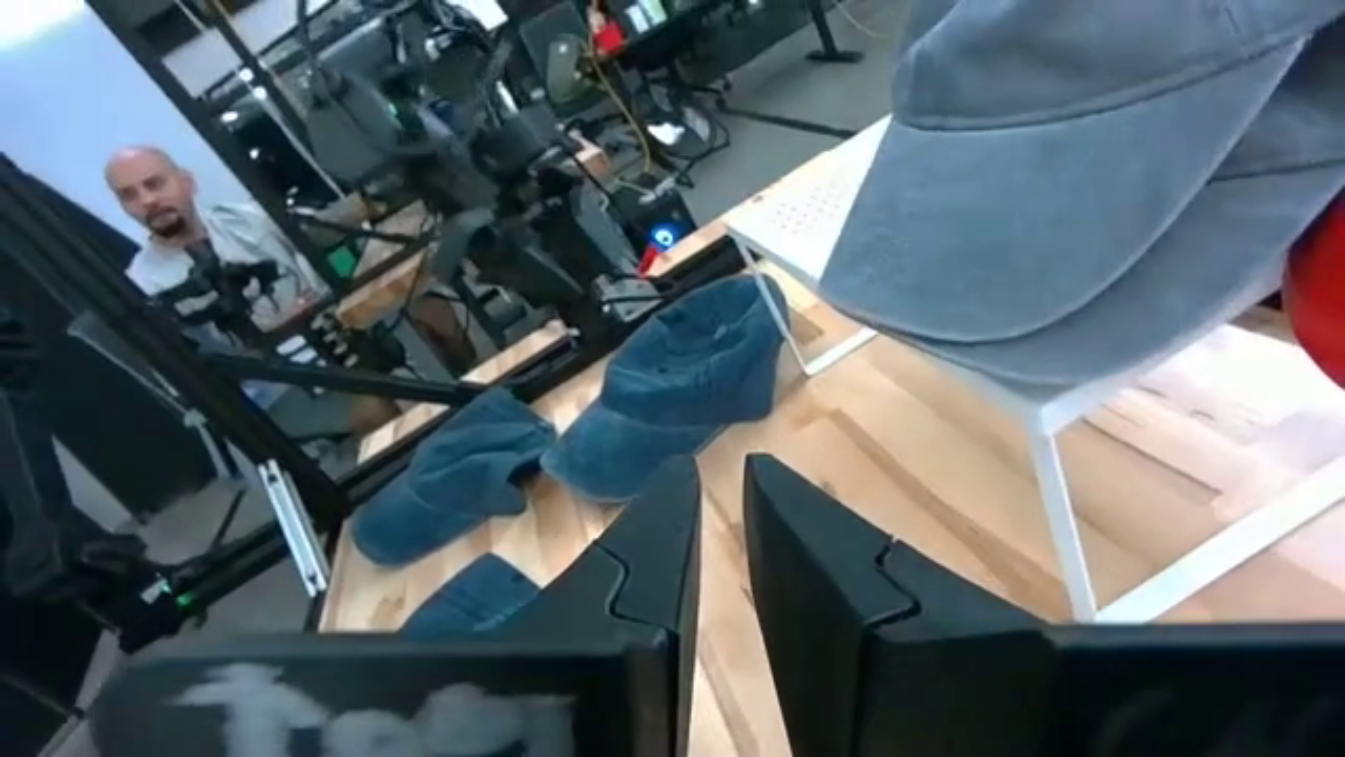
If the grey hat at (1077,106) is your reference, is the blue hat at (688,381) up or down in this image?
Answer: down
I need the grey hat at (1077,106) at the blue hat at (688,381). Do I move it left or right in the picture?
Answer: left
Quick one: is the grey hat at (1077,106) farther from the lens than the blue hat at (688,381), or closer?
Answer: closer
